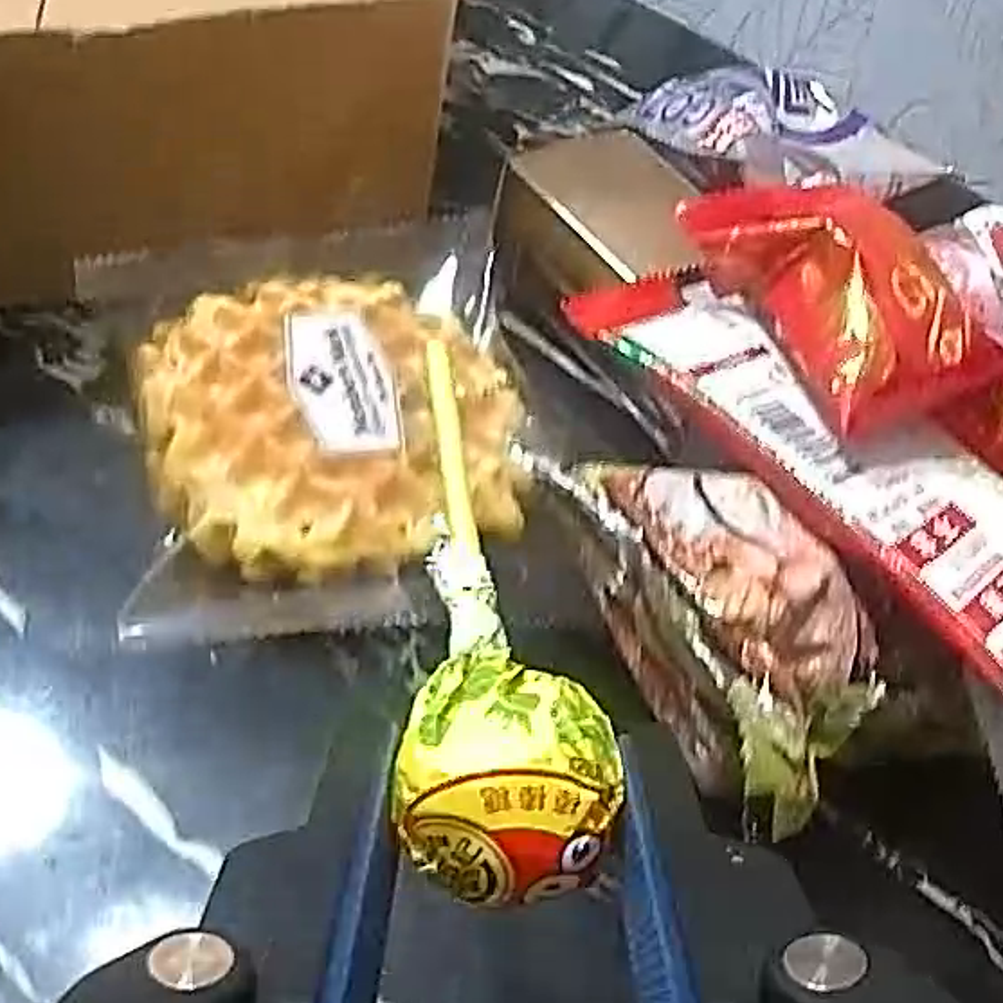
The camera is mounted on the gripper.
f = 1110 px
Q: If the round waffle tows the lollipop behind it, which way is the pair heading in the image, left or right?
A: left
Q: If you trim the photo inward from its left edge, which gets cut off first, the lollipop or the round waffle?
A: the round waffle
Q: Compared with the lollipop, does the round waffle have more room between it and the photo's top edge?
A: no
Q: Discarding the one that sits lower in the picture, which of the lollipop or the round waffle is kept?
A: the round waffle
